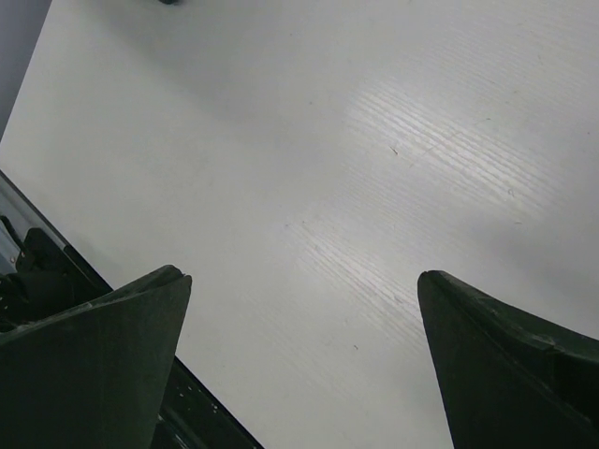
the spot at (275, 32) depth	38 centimetres.
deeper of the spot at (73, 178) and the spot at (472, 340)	The spot at (73, 178).
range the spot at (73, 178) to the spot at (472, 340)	54 centimetres.
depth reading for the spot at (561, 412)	7 centimetres.
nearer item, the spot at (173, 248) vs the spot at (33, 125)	The spot at (173, 248).
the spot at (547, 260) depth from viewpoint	28 centimetres.
